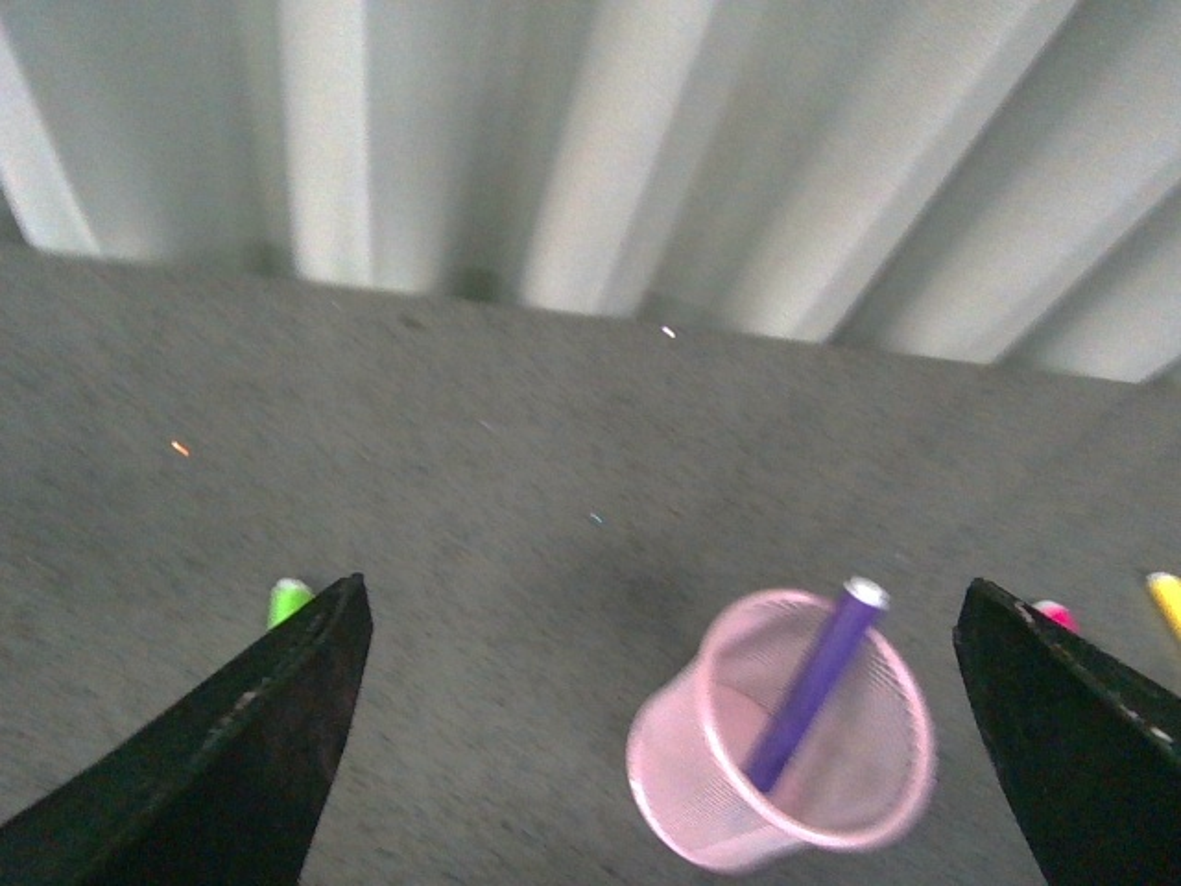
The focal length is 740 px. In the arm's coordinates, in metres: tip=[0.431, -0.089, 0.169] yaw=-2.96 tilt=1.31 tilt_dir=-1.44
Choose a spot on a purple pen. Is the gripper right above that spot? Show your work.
Purple pen: at (862, 600)
Where the gripper would land: below the image
Gap right in the image ≈ 0.113 m
Gap up in the image ≈ 0.088 m
Image right, in the arm's axes = (cos(yaw), sin(yaw)) = (cos(-2.96), sin(-2.96)) = (-0.984, -0.181)
Image up, in the arm's axes = (-sin(yaw), cos(yaw)) = (0.181, -0.984)
Move = gap right * image right + gap up * image up = 0.113 * (-0.984, -0.181) + 0.088 * (0.181, -0.984) = (-0.095, -0.107) m
New position = tip + move = (0.431, -0.089) + (-0.095, -0.107) = (0.336, -0.196) m
Distance to move = sqrt((-0.095)^2 + (-0.107)^2) = 0.143 m
Lined up (within 0.02 m)? 0.143 >= 0.02, so no
